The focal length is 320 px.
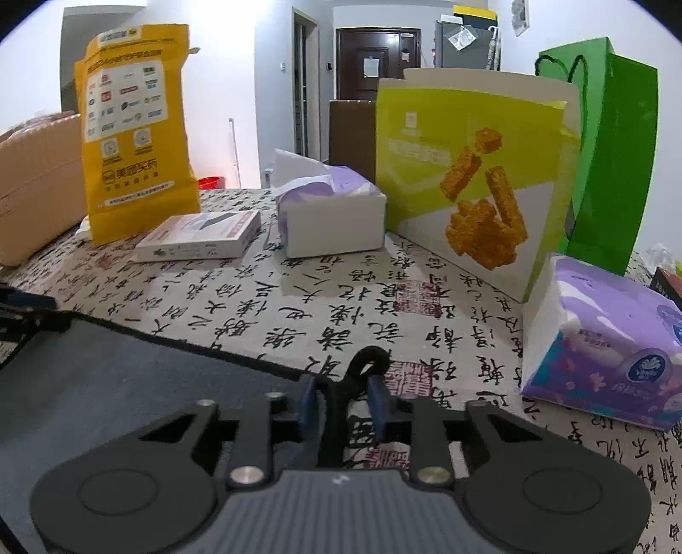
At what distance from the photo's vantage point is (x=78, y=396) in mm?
150

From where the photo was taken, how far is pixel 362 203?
292 millimetres

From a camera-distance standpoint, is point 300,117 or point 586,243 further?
point 300,117

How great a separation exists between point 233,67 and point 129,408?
2.933 metres

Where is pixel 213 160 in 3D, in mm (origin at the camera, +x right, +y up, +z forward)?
(-1214, 1385, 2579)

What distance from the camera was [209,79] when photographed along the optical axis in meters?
2.088

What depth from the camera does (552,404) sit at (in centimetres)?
16.2

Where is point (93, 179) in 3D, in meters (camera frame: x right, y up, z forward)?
(-0.341, 0.174, 0.306)

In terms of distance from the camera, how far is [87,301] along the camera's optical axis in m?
0.256

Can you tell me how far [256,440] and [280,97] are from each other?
11.003 feet

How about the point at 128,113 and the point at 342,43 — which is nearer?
the point at 128,113

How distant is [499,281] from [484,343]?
0.082m

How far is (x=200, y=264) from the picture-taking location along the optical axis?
1.016 feet

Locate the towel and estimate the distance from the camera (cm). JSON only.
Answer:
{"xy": [107, 384], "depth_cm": 16.4}

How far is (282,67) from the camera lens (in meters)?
2.451

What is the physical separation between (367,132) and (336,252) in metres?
0.807

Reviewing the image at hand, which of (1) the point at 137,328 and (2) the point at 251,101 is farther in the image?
(2) the point at 251,101

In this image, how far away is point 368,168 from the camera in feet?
3.256
